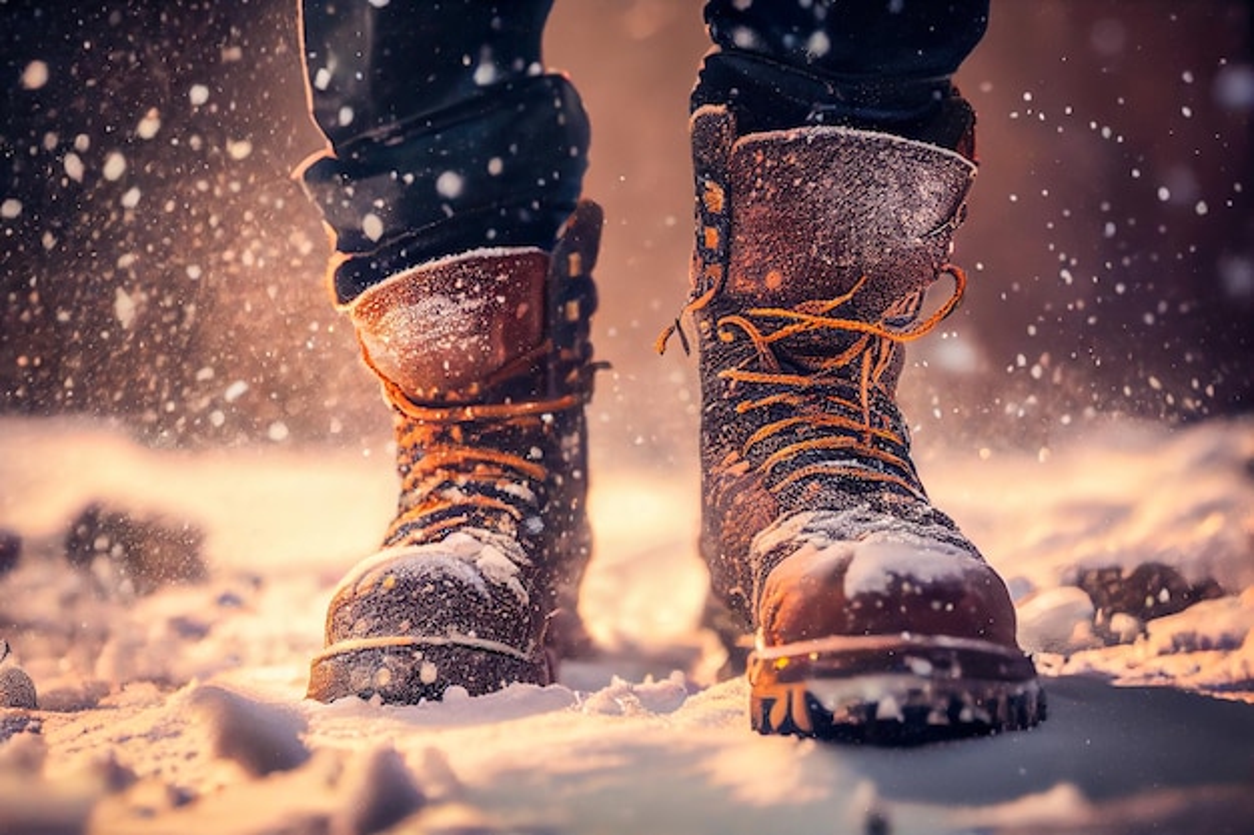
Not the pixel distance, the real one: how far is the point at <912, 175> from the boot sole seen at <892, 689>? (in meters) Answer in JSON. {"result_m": 0.242}
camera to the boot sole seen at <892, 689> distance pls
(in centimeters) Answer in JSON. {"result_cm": 46.5}
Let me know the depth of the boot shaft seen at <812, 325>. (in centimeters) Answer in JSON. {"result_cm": 60.7}
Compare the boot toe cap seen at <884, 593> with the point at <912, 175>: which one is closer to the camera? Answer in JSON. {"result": "boot toe cap seen at <884, 593>"}
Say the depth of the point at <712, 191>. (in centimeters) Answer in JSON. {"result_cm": 62.0}
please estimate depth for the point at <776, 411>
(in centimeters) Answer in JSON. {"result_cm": 61.4}
